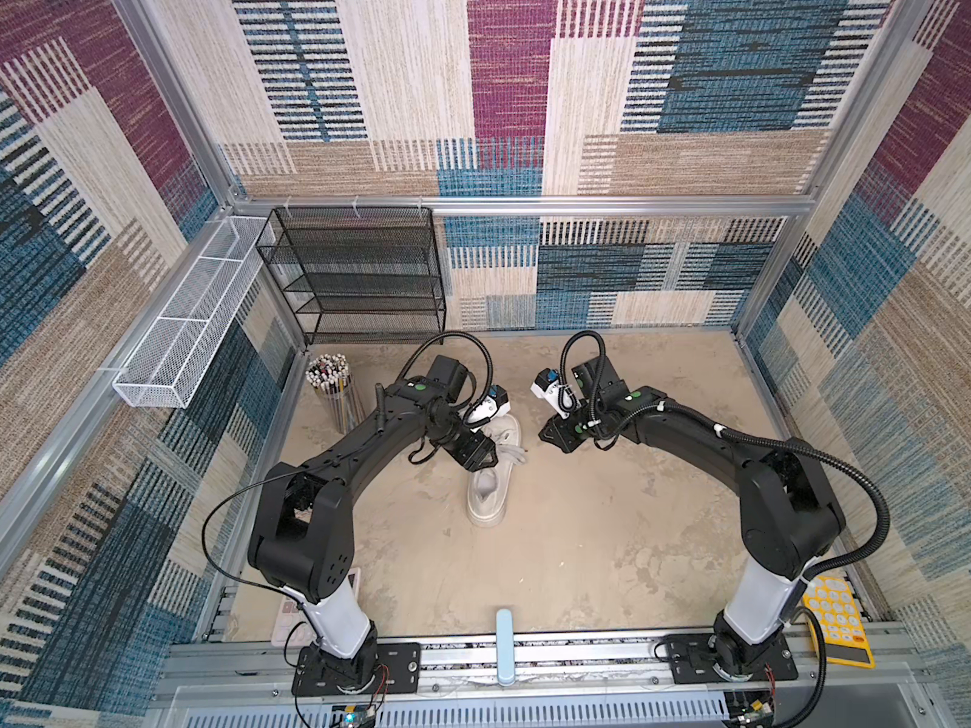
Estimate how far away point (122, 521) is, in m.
0.685
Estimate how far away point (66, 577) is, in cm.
59.6
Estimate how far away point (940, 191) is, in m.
0.685
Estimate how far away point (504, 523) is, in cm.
90.5
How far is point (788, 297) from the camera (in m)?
1.067
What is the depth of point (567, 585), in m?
0.835
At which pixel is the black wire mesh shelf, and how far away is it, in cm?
(344, 271), 110.5 cm
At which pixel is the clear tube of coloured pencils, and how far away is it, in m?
(330, 375), 0.905 m
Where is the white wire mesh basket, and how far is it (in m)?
(173, 357), 0.729 m
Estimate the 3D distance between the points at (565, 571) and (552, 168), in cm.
78.1
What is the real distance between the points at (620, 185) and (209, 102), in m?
0.778
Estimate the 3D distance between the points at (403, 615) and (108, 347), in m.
0.622
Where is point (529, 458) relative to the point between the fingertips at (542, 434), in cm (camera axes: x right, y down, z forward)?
-2.2, 6.1, 7.7
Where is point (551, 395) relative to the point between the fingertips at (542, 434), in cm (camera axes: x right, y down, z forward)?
0.9, -7.8, -7.4
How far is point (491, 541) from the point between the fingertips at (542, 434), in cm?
22.9
